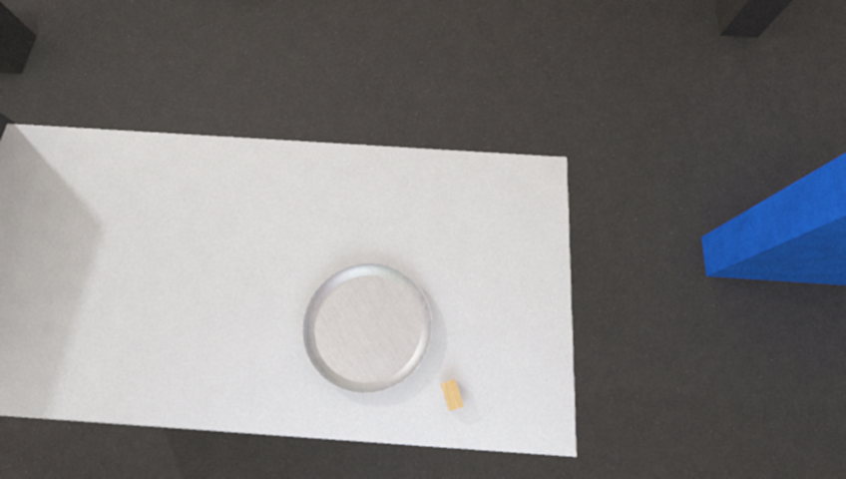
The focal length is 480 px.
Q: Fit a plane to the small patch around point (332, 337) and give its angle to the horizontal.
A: 0°
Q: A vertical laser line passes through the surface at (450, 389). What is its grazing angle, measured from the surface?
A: 89°
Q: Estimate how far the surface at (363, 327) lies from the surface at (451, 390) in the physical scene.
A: 17.0 cm
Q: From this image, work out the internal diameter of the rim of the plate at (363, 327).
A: 20.3 cm
